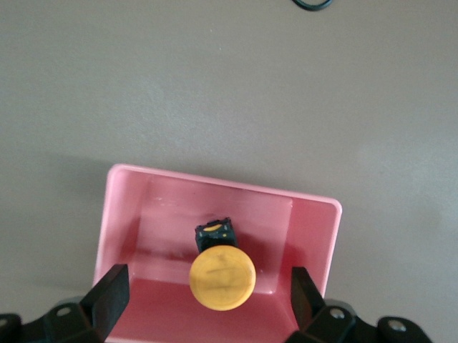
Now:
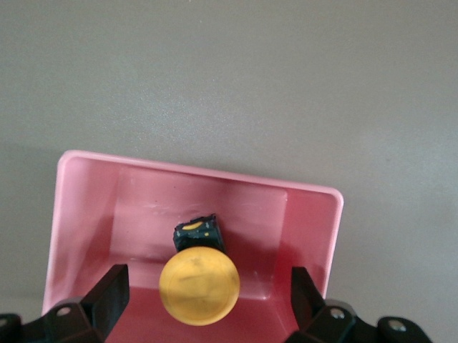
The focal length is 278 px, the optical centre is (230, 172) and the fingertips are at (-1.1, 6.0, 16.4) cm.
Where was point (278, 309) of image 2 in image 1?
[284, 302]
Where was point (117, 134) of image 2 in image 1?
[145, 146]
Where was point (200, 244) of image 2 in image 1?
[221, 243]
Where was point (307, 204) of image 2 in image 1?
[310, 211]
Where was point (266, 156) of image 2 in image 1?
[274, 168]
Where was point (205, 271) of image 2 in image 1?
[228, 265]
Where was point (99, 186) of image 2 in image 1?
[133, 192]
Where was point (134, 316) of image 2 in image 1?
[157, 306]
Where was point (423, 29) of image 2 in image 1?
[413, 59]
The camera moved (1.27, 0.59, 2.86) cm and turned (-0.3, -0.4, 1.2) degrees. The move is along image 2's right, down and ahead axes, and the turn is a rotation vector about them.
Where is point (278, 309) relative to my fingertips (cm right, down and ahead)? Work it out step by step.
Match in image 1: (284, 302)
Lens distortion: small, but the point shifts too little to triangulate reliably
Depth ≈ 20.6 cm
Right of the camera = (x - centre x) × depth / focal length = (278 - 230) × 20.6 / 278 = 3.6 cm
Down from the camera = (y - centre y) × depth / focal length = (309 - 172) × 20.6 / 278 = 10.2 cm
From the fingertips = (right, down, depth) - fingertips = (3.6, 10.2, 20.6) - (-1.1, 6.0, 16.4) = (4.7, 4.2, 4.2) cm
Would closing now pinch that exact spot? no
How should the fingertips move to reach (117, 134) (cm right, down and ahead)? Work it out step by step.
Match in image 1: (145, 146)
Lens distortion: small
Corrected for the turn = (145, 146) rotated by (0.3, 0.4, -1.2) degrees = (147, 146)
Disparity in x = 147 - 117 = 30 px
Pixels from centre = 147 - 230 = -83 px
Depth = (focal length × move right - pixels from centre × move ahead) / disparity = (278 × 1.27 - (-83) × 2.86) / 30 = (353.06 - (-237.38)) / 30 = 590.44 / 30 = 19.7 cm
Right of the camera = (x - centre x) × depth / focal length = (117 - 230) × 19.7 / 278 = -8.0 cm
Down from the camera = (y - centre y) × depth / focal length = (134 - 172) × 19.7 / 278 = -2.7 cm
From the fingertips = (right, down, depth) - fingertips = (-8.0, -2.7, 19.7) - (-1.1, 6.0, 16.4) = (-6.9, -8.7, 3.3) cm
Would closing now pinch that exact spot? no
